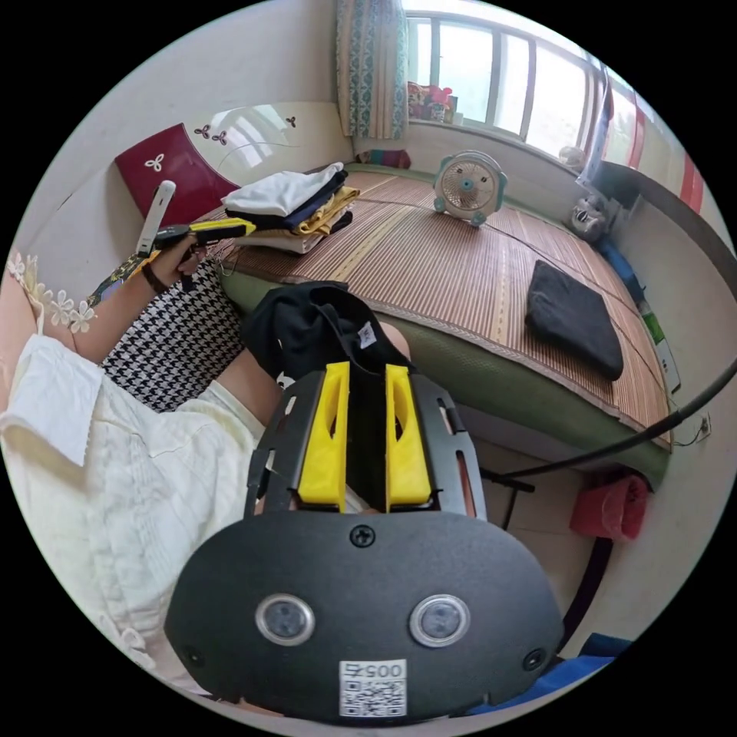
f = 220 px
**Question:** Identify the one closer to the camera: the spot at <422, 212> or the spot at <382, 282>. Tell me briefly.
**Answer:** The spot at <382, 282> is nearer.

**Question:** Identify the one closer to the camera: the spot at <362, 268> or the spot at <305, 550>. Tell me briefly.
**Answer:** The spot at <305, 550> is nearer.

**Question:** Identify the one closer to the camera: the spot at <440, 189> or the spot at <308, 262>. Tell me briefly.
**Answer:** The spot at <308, 262> is nearer.

